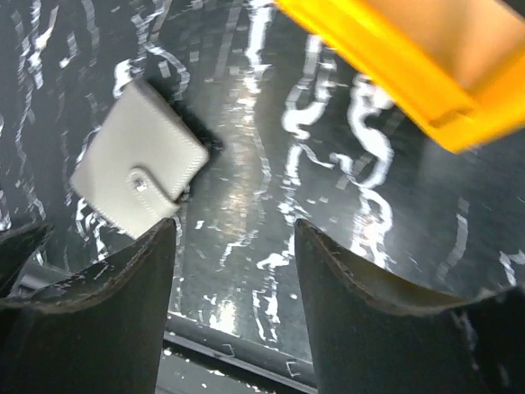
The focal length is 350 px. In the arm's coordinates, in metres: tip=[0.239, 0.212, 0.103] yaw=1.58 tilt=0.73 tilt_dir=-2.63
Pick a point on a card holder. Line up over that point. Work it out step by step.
Card holder: at (143, 156)
Spot straight below the gripper: (293, 180)
Error right in the image ≈ -0.101 m
Error up in the image ≈ 0.014 m
Image right, in the arm's axes = (cos(yaw), sin(yaw)) = (cos(1.58), sin(1.58)) = (-0.009, 1.000)
Image up, in the arm's axes = (-sin(yaw), cos(yaw)) = (-1.000, -0.009)
Move = error right × image right + error up × image up = -0.101 × (-0.009, 1.000) + 0.014 × (-1.000, -0.009) = (-0.013, -0.101) m
Target = tip + move = (0.239, 0.212) + (-0.013, -0.101) = (0.226, 0.111) m
Length of the move = √((-0.013)² + (-0.101)²) = 0.102 m
Lined up before the move (within 0.02 m)? 0.102 ≥ 0.02, so no
